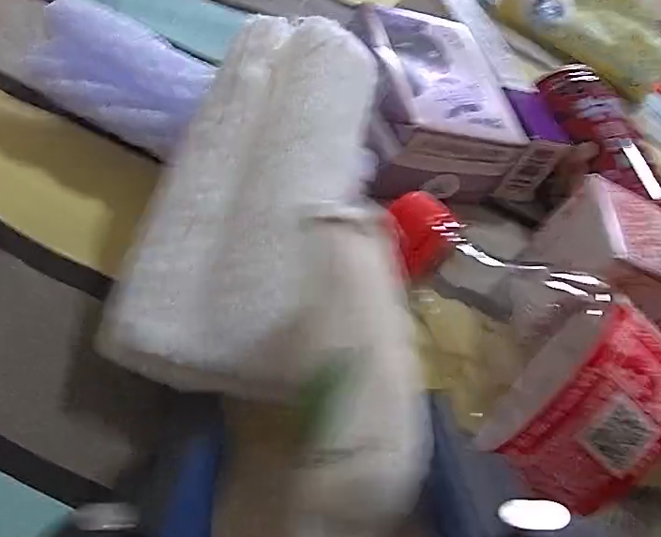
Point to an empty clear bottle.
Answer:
(554, 360)

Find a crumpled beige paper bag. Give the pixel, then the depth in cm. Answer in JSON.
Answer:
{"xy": [331, 478], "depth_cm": 9.0}

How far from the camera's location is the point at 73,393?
123mm

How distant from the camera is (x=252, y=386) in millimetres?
103

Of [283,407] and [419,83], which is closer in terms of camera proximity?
[283,407]

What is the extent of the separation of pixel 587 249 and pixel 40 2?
21.9cm

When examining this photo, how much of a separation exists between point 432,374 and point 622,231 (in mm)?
72

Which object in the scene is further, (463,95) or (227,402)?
(463,95)

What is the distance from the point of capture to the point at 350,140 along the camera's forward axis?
4.81 inches

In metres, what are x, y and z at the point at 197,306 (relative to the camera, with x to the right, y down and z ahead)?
(-0.025, 0.007, 0.108)

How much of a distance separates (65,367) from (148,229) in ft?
0.136

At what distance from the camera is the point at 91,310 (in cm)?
13.6

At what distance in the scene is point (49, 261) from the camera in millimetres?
138

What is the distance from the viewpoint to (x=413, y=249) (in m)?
0.147

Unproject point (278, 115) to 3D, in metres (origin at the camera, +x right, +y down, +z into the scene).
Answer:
(-0.011, -0.034, 0.123)

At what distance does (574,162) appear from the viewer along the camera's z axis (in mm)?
213

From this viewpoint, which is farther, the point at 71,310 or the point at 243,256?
the point at 71,310

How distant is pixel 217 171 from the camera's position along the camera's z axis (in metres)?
0.120

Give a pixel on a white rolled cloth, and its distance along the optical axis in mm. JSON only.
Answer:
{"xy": [255, 199], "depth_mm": 115}

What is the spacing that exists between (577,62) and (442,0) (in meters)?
0.161
